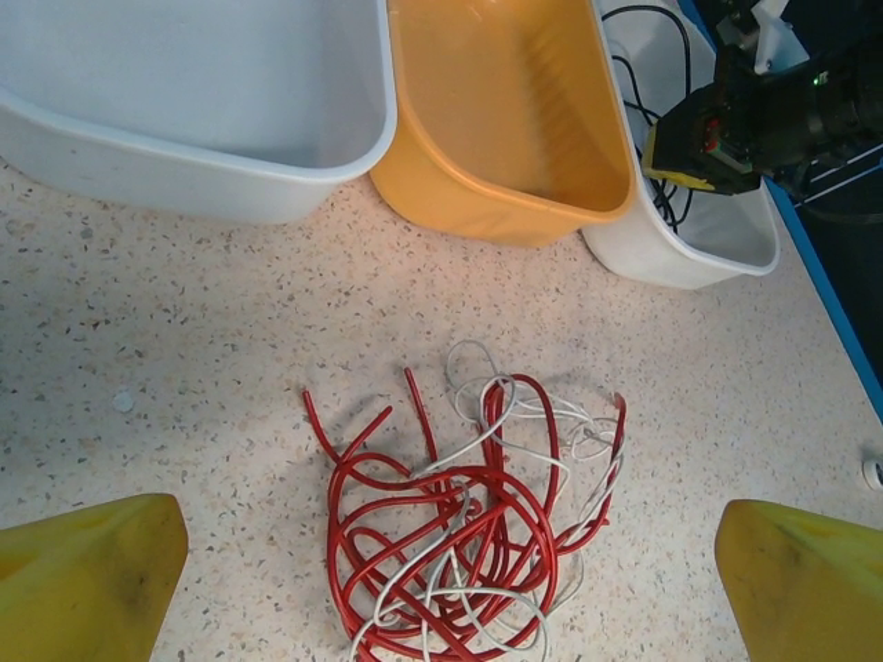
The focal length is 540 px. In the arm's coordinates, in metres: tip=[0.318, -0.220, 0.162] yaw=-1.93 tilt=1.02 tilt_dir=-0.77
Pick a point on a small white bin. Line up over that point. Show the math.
Small white bin: pixel (669, 258)
Spot straight below the gripper: (243, 550)
Offset right in the image ≈ 0.225 m
Offset up in the image ≈ 0.180 m
Image right, in the arm's axes = (cos(yaw), sin(yaw)) = (cos(-1.93), sin(-1.93)) = (-0.352, -0.936)
Image up, in the arm's axes = (-sin(yaw), cos(yaw)) = (0.936, -0.352)
Move = offset right × image right + offset up × image up = 0.225 × (-0.352, -0.936) + 0.180 × (0.936, -0.352) = (0.089, -0.274) m
Goal = tip + move = (0.318, -0.220) + (0.089, -0.274) = (0.407, -0.494) m
Distance to move = √(0.089² + (-0.274)²) = 0.288 m
Already lined up (within 0.02 m)? 0.288 ≥ 0.02, so no
